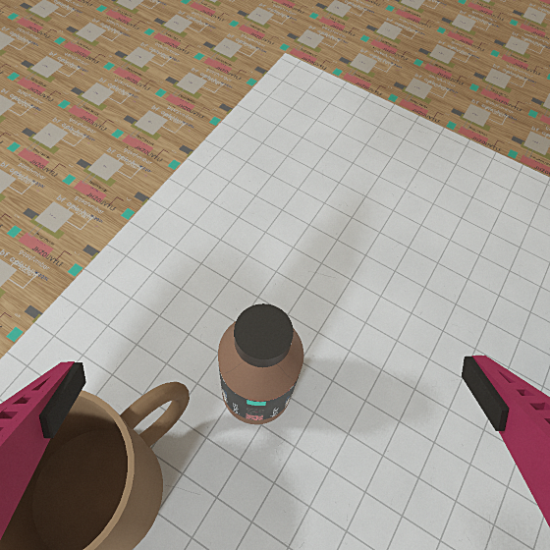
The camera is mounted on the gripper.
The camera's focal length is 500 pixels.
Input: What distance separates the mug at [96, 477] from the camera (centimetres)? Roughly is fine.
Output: The camera is 31 cm from the mug at [96, 477].
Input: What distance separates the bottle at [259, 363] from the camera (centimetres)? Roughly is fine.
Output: The camera is 25 cm from the bottle at [259, 363].
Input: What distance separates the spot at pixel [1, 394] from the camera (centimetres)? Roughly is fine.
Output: The camera is 34 cm from the spot at pixel [1, 394].
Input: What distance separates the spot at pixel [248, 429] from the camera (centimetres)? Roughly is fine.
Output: The camera is 34 cm from the spot at pixel [248, 429].
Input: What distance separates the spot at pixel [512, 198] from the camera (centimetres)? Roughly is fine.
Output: The camera is 44 cm from the spot at pixel [512, 198].
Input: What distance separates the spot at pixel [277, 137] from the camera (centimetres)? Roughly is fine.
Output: The camera is 46 cm from the spot at pixel [277, 137].
